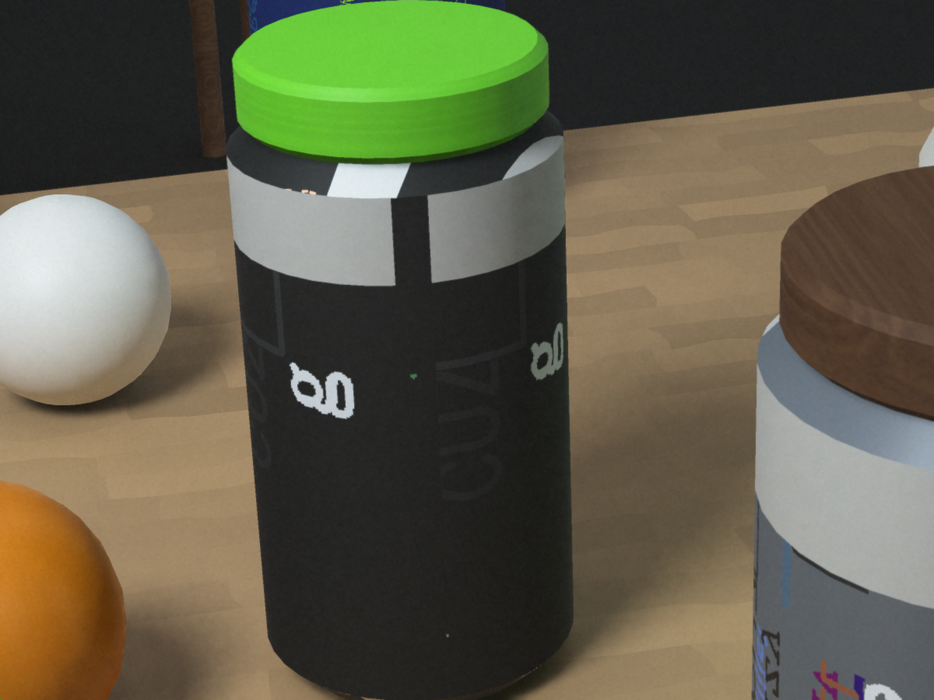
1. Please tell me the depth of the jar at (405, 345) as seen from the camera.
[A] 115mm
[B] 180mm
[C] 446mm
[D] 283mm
[C]
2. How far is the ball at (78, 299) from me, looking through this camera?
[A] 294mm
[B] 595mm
[B]
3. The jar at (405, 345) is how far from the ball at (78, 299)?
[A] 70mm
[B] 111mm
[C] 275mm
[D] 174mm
[D]
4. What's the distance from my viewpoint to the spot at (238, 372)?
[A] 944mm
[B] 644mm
[B]
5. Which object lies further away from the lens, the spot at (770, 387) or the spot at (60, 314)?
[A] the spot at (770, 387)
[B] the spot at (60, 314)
[B]
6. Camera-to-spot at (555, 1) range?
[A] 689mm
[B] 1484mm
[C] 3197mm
[C]
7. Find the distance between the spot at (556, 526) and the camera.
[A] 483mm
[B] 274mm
[A]
